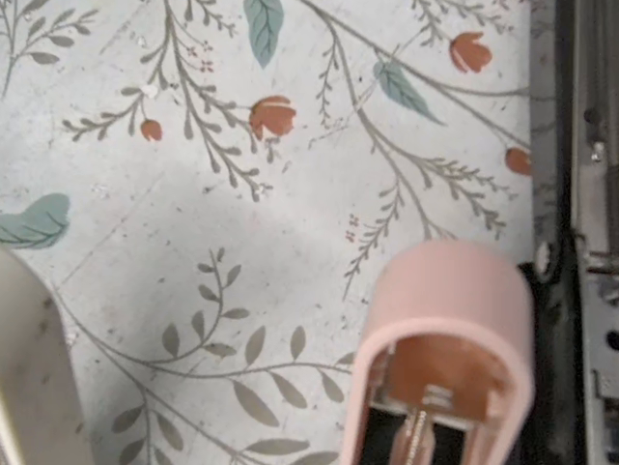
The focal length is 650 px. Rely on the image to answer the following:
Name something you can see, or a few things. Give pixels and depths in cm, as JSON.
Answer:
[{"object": "pink stapler", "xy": [446, 327], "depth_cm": 7.4}]

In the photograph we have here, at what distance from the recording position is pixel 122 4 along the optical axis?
0.19 m

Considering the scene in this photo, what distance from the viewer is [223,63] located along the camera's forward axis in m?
0.18

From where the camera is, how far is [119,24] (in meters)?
0.18

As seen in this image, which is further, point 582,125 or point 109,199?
point 109,199

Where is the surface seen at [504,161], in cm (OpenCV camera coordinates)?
(4.8, -1.5, 16.2)

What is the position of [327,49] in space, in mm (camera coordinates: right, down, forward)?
(5, -43, 177)

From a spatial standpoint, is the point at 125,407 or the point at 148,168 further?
the point at 148,168

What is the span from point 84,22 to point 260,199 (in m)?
0.07

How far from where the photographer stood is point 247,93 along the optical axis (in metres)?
0.17

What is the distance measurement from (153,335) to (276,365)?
0.097ft

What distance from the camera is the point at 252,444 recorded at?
0.14 meters

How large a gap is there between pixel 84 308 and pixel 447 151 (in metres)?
0.09

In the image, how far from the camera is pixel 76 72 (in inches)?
7.04

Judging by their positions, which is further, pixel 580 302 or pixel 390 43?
pixel 390 43

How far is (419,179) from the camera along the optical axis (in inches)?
6.35

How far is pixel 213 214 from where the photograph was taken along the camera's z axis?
161 mm
